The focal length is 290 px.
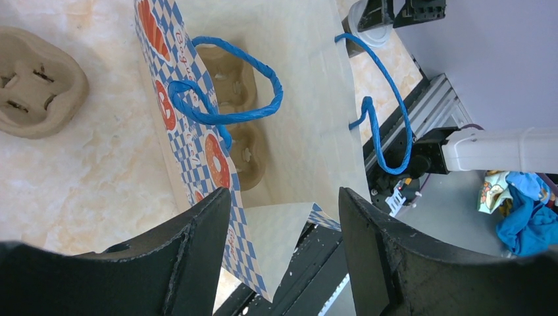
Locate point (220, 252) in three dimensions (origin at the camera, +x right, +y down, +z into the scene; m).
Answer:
(-0.028, 0.042, 0.128)

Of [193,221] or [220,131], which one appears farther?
[220,131]

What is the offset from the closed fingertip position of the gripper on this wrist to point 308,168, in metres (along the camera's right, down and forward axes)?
(0.028, -0.008, 0.163)

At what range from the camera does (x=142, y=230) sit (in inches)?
15.81

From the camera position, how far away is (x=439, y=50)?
71.0 cm

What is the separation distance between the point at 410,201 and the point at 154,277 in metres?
0.656

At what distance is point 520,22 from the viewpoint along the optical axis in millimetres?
569

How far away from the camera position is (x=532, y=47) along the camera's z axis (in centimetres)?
58.1

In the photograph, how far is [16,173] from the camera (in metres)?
0.346

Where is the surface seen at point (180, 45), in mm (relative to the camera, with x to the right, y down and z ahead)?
(-72, -79, 198)

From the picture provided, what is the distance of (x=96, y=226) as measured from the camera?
1.239 feet

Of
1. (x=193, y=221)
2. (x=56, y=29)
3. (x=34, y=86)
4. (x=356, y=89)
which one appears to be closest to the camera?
(x=193, y=221)

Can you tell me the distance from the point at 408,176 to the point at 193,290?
0.562 m

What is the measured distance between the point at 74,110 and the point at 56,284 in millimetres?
378

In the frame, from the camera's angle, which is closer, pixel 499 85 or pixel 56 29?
pixel 56 29

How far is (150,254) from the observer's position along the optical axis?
0.064 metres

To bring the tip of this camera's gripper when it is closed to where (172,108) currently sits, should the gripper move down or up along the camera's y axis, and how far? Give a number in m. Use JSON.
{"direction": "up", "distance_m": 0.065}

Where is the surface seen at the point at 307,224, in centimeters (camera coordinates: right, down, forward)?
(4.5, 12.4, 53.0)

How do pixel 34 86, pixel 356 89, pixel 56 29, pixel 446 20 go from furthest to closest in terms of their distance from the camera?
pixel 446 20
pixel 356 89
pixel 56 29
pixel 34 86

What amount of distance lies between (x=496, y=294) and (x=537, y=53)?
0.767 meters

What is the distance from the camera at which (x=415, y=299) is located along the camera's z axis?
63mm

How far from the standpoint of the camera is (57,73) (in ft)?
1.080

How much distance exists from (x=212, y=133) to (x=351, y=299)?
0.477 metres

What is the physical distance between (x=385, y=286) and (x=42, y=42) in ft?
1.371

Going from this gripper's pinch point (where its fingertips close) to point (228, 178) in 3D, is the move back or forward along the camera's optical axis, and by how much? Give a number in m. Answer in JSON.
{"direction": "forward", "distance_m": 0.051}

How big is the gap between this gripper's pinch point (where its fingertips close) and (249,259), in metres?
0.075
